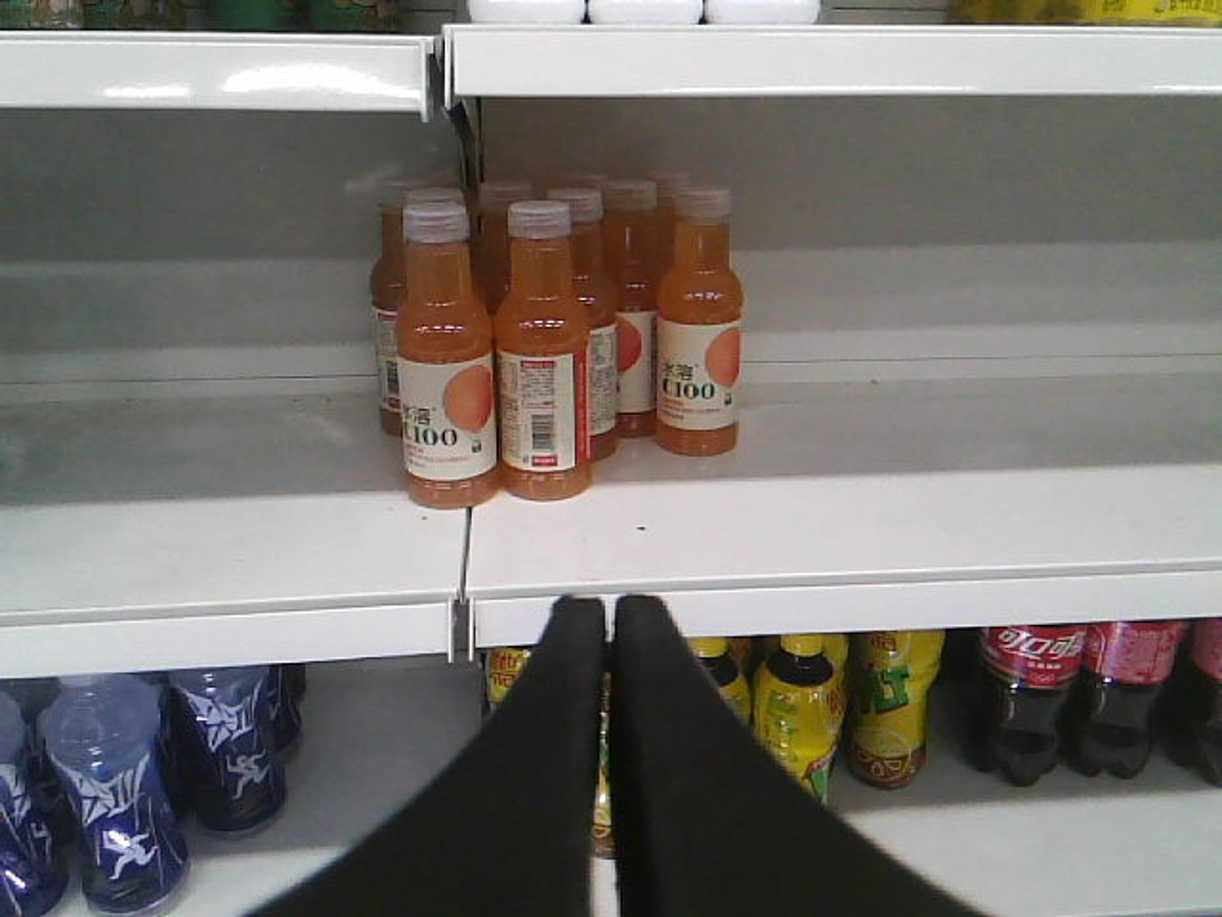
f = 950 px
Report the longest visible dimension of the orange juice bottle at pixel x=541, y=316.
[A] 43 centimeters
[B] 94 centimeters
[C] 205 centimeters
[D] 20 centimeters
D
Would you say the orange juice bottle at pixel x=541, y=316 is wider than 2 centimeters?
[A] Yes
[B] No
A
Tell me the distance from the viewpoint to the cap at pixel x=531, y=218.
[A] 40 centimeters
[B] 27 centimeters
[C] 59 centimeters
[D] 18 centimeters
C
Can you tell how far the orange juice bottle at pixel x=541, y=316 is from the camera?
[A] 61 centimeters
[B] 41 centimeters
A
